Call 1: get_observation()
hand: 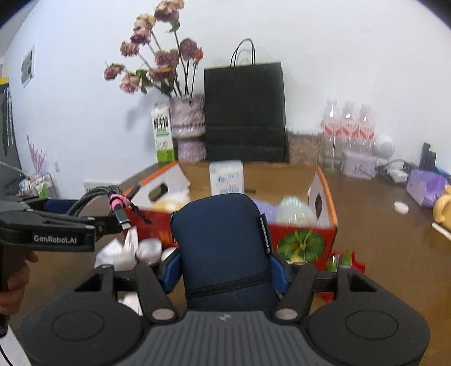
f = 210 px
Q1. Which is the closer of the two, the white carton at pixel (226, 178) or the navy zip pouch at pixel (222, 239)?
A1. navy zip pouch

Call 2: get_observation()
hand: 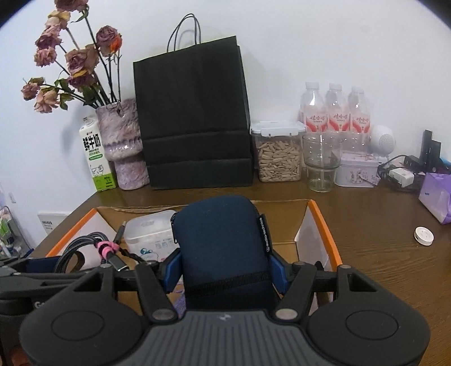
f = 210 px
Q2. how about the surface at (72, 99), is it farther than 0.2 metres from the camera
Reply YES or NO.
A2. YES

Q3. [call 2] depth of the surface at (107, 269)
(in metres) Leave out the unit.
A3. 0.081

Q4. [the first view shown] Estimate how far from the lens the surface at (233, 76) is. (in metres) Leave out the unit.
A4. 0.565

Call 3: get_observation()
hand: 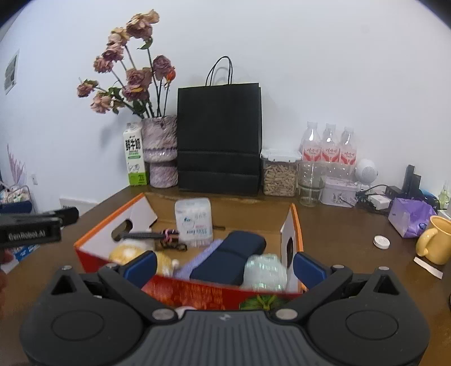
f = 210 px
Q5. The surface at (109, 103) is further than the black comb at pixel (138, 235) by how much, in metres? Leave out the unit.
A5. 0.207

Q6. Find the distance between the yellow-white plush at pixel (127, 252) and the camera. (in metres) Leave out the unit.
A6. 0.281

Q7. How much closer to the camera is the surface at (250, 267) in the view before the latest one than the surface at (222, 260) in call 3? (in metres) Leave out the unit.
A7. 0.182

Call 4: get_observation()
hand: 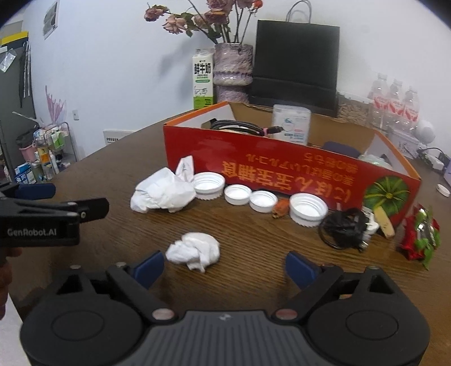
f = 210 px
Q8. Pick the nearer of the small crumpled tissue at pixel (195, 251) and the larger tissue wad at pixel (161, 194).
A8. small crumpled tissue

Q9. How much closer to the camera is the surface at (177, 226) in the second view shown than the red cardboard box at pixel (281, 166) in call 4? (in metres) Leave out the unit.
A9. 0.082

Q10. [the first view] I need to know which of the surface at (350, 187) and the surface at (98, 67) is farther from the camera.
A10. surface at (98, 67)

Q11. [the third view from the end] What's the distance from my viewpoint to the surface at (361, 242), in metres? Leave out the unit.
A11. 0.264

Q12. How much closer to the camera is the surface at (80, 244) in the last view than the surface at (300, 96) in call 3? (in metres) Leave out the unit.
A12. 0.397

